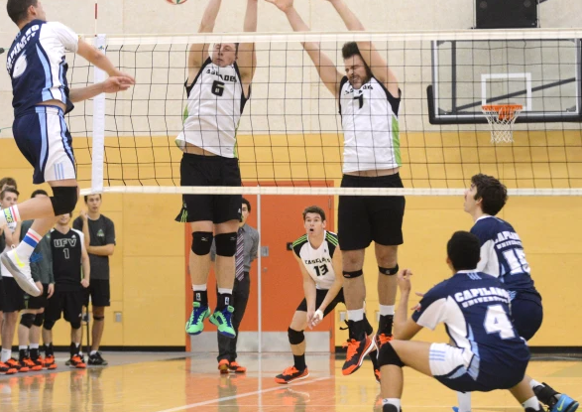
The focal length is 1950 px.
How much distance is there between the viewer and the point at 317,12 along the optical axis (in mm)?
29461

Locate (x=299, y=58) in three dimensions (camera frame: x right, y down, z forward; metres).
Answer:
(0.13, -2.23, 29.37)

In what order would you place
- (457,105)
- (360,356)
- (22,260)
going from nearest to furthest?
(22,260) < (360,356) < (457,105)

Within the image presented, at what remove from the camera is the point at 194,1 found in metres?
29.8

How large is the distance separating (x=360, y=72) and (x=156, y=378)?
662cm

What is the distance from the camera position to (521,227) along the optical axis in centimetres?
2861

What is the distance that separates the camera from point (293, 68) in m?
29.8

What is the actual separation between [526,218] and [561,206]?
1.75ft

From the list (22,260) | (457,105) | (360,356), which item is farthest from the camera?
(457,105)

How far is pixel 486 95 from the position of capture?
27.4 metres

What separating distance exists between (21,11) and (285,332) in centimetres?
1639

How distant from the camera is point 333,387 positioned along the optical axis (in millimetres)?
18950

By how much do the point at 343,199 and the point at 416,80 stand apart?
13.1m

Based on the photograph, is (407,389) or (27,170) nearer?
(407,389)

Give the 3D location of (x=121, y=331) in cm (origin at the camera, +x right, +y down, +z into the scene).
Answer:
(-261, 192, 2997)

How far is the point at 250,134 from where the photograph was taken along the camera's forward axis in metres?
29.5

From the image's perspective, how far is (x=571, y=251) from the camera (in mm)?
28408

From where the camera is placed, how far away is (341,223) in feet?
51.6

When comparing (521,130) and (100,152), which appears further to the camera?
(521,130)

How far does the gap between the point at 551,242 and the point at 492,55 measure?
2944 mm

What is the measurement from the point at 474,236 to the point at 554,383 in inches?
343

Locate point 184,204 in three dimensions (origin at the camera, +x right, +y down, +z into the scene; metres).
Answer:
(-0.87, -0.02, 16.02)
